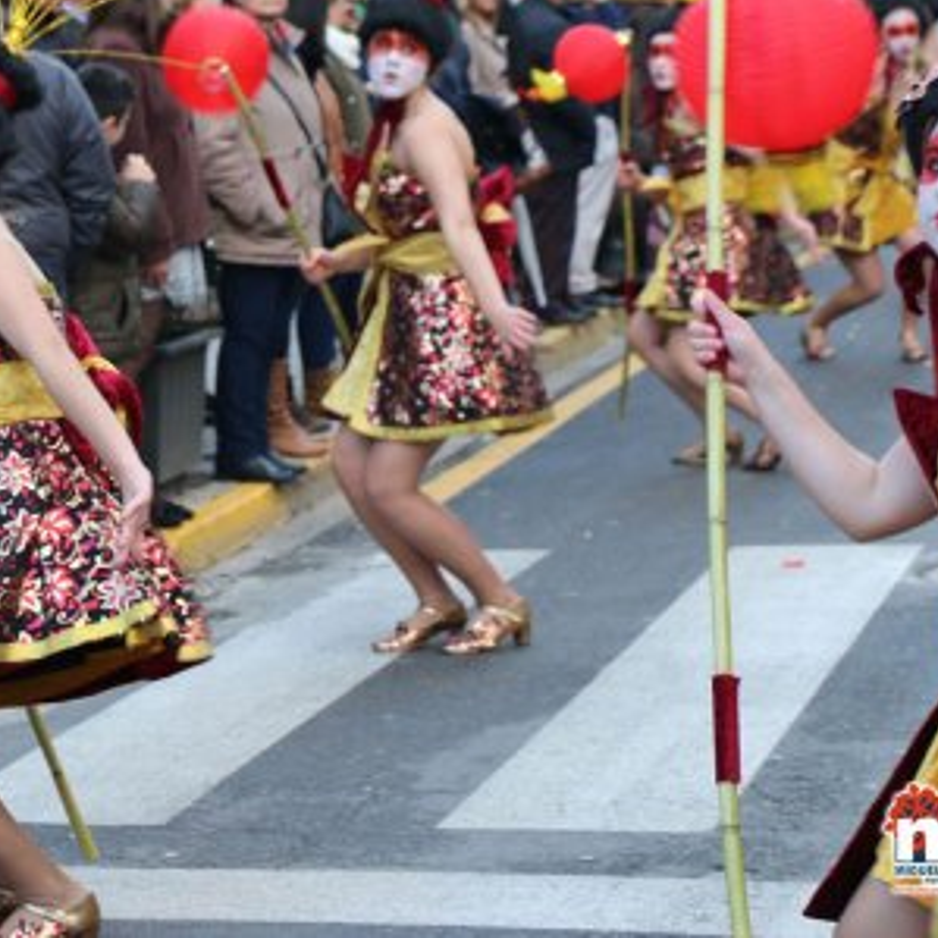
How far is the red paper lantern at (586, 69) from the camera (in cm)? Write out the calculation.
Edges: (592, 23), (592, 105)
Actual size ≈ 32.2 cm
Apparent size = 105 - 23 = 82 px
Focal length ≈ 4600 px
Distance = focal length × actual size / apparent size = 4600 × 32.2 / 82 = 1806.3 cm
